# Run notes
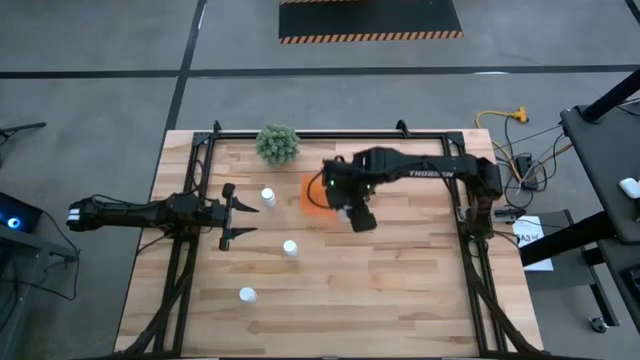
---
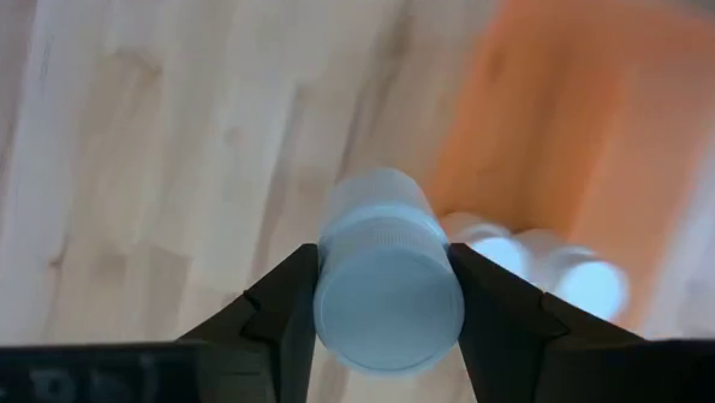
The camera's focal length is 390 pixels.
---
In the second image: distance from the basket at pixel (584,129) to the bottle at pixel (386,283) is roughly 244 mm
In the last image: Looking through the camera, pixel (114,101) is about 267 mm away.
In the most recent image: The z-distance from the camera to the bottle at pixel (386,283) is 92 mm.
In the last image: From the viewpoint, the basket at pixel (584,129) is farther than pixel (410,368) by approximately 175 mm.
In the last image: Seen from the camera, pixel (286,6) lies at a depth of 258 mm.
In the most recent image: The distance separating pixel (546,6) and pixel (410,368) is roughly 263 mm.
